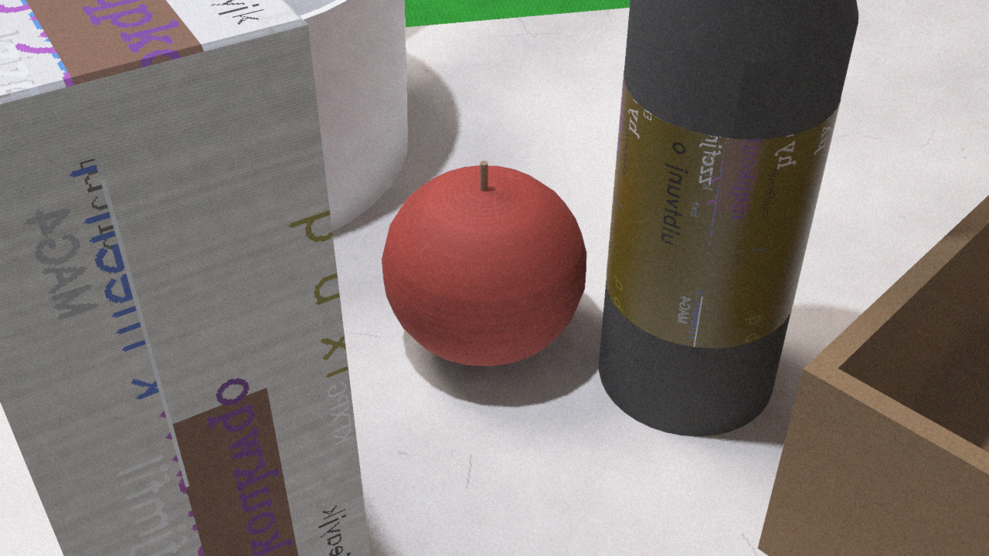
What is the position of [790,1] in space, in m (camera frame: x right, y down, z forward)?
(0.072, -0.067, 0.271)

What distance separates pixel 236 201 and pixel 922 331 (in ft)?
0.752

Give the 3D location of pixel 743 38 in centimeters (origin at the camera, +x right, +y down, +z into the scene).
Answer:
(6.1, -5.9, 27.4)

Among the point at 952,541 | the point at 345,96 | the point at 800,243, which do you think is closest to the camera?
the point at 952,541

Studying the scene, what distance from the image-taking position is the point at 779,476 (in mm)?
308

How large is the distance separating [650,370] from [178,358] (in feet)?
0.632

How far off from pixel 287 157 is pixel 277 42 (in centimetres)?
2.0

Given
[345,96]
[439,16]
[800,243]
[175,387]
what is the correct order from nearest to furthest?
[175,387] < [800,243] < [345,96] < [439,16]

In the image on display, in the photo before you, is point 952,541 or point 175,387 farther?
point 952,541

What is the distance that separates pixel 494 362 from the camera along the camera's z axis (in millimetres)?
369

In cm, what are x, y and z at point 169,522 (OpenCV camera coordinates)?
(-6.2, 4.6, 21.2)

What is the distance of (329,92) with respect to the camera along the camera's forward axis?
408 mm

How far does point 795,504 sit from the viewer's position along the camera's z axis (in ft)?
1.015

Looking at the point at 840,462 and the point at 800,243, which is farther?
the point at 800,243

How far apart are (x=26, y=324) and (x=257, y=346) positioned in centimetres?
4.0

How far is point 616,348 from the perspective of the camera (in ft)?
1.185

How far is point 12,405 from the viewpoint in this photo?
7.01 inches

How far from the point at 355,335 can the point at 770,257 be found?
155 mm

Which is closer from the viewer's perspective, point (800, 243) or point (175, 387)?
point (175, 387)

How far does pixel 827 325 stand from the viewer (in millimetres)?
405

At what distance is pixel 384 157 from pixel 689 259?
0.176 m

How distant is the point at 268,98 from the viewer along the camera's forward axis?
170 millimetres

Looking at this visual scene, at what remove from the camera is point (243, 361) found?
0.198 m
